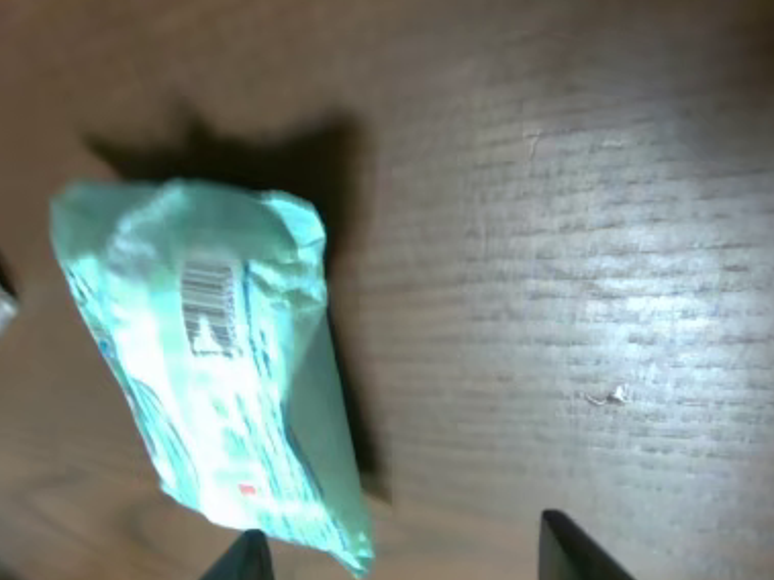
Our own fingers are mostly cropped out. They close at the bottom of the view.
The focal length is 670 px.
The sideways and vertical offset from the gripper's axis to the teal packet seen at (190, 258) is 4.0 centimetres left and 2.8 centimetres up.
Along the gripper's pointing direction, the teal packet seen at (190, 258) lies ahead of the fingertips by 5.6 centimetres.
